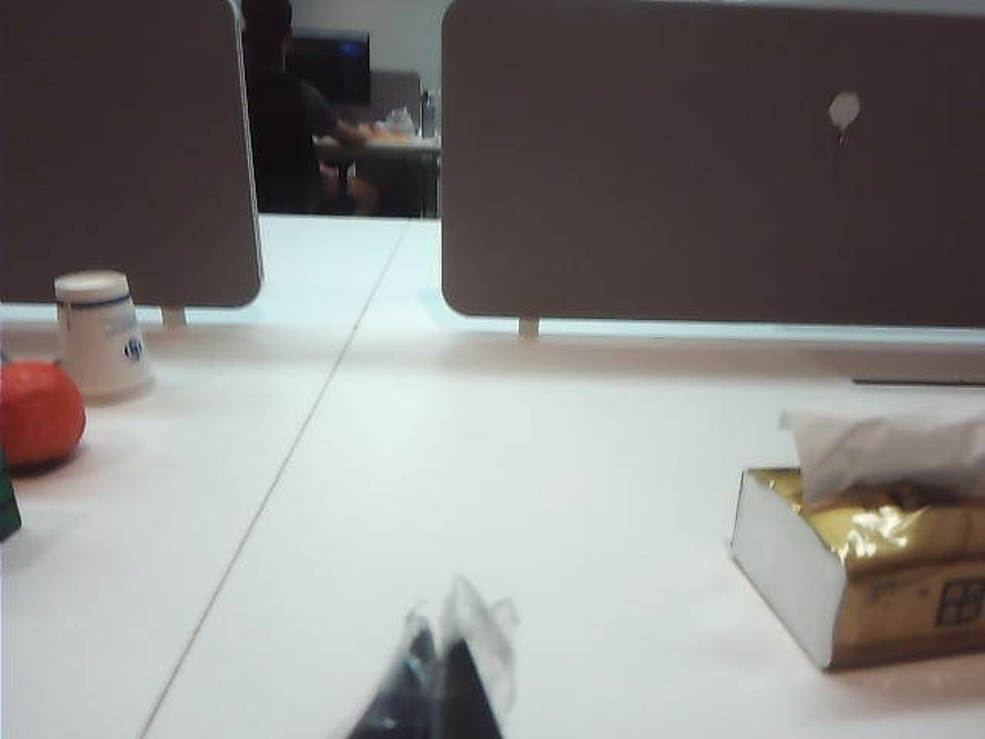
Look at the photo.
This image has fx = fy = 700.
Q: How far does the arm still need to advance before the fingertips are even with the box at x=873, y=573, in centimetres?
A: 17.5
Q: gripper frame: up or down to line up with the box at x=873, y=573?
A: down
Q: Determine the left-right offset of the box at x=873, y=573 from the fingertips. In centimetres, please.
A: right by 17.7
